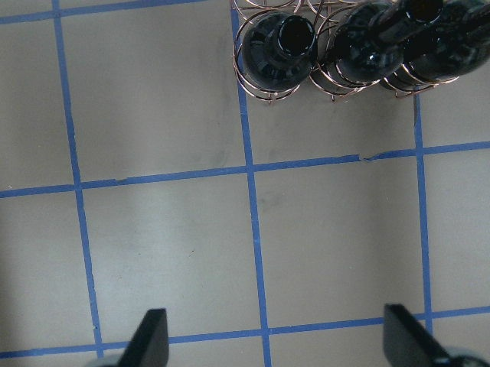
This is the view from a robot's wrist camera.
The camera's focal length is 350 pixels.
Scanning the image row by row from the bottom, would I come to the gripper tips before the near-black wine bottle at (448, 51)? Yes
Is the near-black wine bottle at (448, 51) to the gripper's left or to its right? Right
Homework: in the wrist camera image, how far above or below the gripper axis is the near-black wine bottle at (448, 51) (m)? Up: 0.164 metres
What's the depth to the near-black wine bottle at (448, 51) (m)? 0.323 metres
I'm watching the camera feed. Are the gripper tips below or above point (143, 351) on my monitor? Above
